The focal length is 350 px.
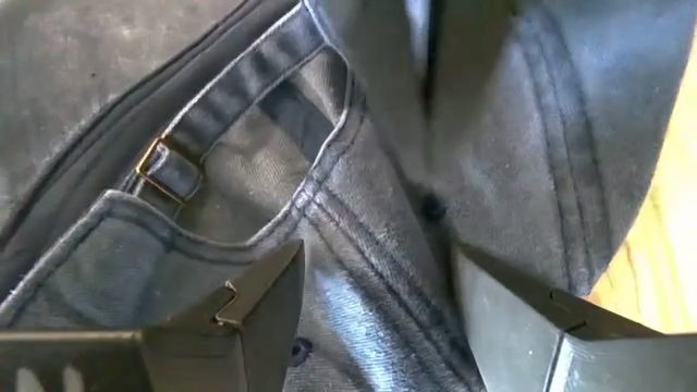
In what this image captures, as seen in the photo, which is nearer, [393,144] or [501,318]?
[501,318]

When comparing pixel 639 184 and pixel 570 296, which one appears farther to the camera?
pixel 639 184

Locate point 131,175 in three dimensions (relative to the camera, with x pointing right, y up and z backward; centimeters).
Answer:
(-8.4, 0.9, -13.4)

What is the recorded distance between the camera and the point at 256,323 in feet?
0.213

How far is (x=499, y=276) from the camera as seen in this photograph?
81mm

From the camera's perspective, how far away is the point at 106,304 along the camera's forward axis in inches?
4.99

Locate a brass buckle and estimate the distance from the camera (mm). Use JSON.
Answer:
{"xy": [163, 163], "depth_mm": 132}

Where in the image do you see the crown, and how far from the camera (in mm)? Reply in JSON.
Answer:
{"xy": [370, 239], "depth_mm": 105}

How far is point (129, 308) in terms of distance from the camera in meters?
0.127

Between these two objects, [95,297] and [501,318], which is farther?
[95,297]

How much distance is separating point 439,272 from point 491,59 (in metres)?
0.076

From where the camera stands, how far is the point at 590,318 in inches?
2.45

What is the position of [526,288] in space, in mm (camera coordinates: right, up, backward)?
(37, -19, -75)

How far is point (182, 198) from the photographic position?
0.431 feet

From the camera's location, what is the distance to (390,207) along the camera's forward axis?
0.358ft

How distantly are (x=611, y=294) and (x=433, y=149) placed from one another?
6.6cm

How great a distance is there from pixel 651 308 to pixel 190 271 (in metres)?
0.144

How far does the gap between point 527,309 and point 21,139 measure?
0.197m

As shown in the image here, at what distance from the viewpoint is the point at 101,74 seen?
0.505 ft
